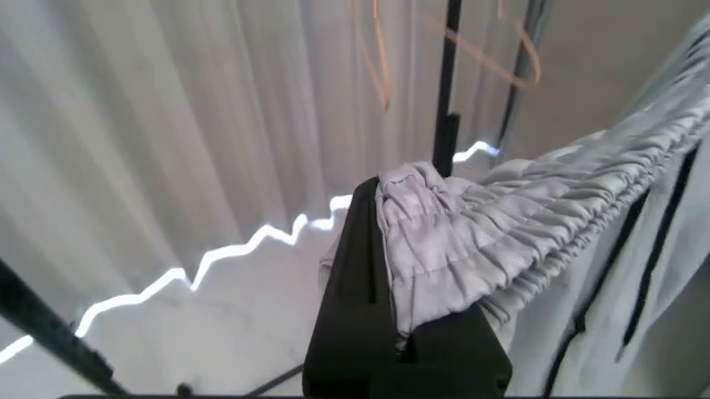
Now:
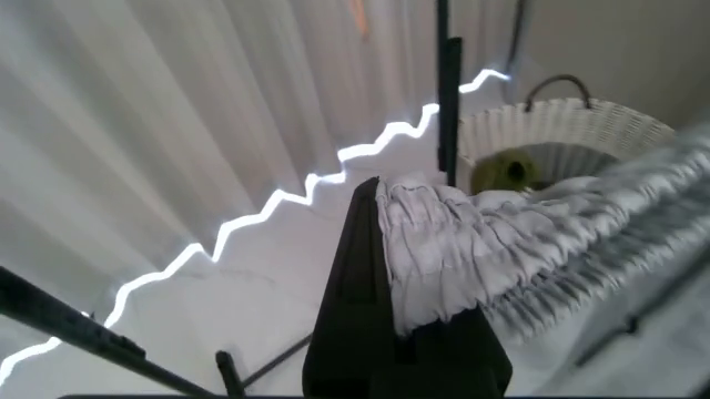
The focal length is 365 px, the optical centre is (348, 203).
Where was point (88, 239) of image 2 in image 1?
[70, 250]
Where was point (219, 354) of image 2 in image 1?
[181, 385]
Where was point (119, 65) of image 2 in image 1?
[141, 90]
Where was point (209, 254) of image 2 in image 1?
[189, 281]
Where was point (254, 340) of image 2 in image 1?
[220, 377]
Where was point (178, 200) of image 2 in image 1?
[168, 223]
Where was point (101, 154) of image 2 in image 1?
[104, 169]
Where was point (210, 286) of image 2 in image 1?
[183, 314]
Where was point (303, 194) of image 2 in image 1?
[289, 232]
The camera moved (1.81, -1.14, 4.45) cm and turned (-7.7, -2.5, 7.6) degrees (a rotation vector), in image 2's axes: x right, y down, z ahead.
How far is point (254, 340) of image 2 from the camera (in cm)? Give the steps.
Same point in image 1: (220, 377)
Lens distortion: small
Corrected for the turn = (220, 377) rotated by (7.7, 2.5, -7.6) degrees = (263, 332)
Parallax in x = 263 - 254 = 9 px, too small to triangulate
Depth by eye ~ 114.5 cm
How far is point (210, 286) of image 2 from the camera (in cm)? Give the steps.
Same point in image 1: (183, 314)
Lens distortion: small
Corrected for the turn = (183, 314) rotated by (7.7, 2.5, -7.6) degrees = (219, 279)
Parallax in x = 219 - 210 = 9 px, too small to triangulate
Depth by eye ~ 130.5 cm
